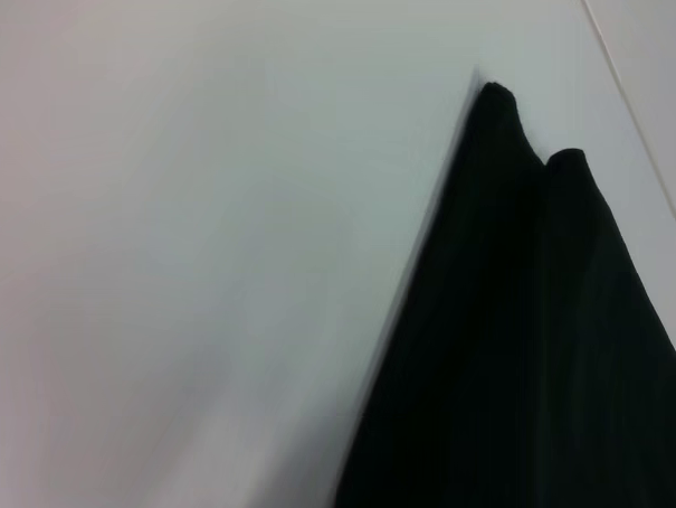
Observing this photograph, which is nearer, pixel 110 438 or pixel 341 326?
pixel 110 438

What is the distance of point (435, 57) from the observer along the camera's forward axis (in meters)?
0.241

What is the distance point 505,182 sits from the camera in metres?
0.260

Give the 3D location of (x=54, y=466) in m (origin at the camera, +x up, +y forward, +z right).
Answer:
(-0.042, 0.135, -0.056)

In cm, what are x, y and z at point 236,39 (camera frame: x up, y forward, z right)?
(5.5, 17.5, -2.6)

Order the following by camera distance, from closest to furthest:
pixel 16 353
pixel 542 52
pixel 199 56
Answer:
1. pixel 16 353
2. pixel 199 56
3. pixel 542 52

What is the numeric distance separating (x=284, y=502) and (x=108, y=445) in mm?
56

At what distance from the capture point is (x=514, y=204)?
0.261 meters

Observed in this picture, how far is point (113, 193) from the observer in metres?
0.148

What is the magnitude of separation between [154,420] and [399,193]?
0.360 ft

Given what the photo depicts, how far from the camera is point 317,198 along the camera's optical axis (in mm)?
196

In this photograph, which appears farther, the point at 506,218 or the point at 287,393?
the point at 506,218

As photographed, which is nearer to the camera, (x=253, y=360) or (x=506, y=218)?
(x=253, y=360)

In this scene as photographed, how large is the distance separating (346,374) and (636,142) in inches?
10.43

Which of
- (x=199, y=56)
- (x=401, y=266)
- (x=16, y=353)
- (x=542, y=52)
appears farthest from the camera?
(x=542, y=52)

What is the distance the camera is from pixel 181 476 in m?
0.157

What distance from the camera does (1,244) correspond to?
0.129 meters

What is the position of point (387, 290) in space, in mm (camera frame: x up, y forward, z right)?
(-12, 217, 16)

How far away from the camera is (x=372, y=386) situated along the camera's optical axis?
210 millimetres

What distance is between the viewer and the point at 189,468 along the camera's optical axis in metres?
0.159

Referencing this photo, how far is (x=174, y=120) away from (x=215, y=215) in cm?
2.5

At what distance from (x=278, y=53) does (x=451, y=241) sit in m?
0.092

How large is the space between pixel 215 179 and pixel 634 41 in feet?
1.006
